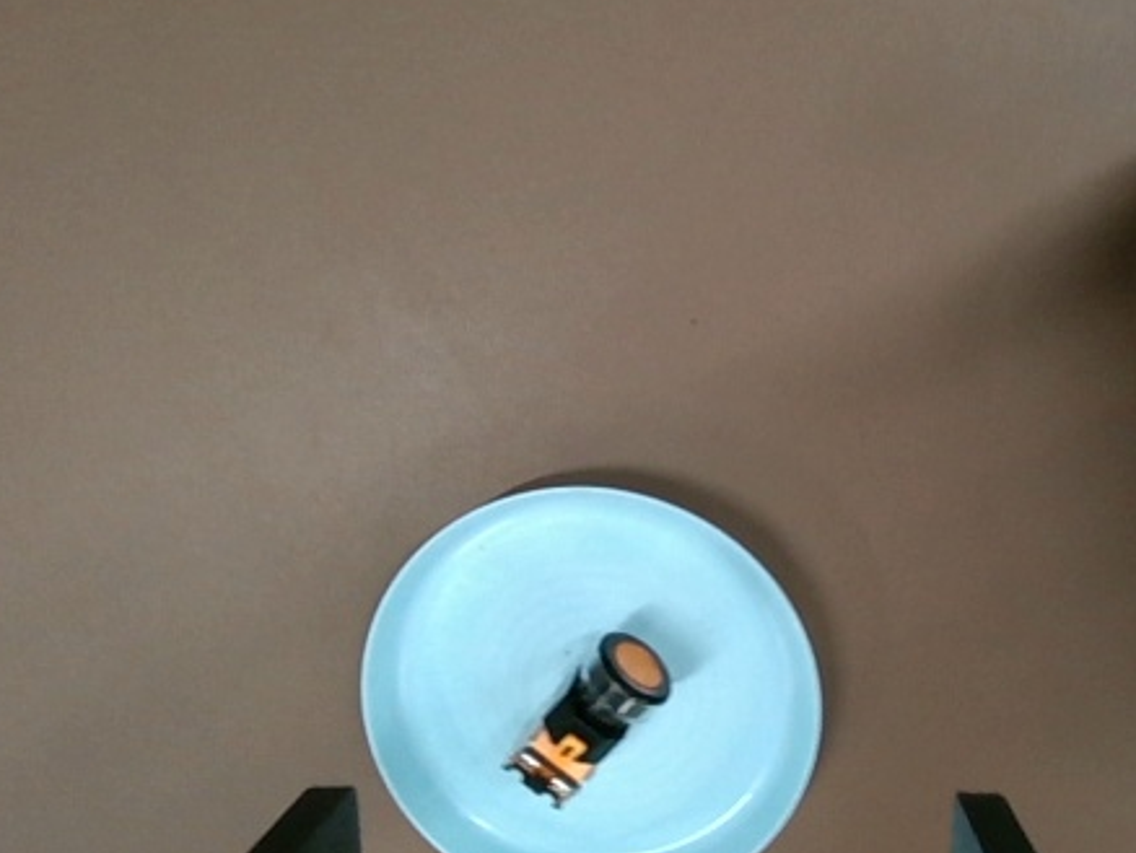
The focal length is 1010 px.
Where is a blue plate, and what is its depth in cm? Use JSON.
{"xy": [507, 600], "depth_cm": 40.8}
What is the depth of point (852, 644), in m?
0.412
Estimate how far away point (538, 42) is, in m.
0.364
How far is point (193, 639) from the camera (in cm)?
42.3
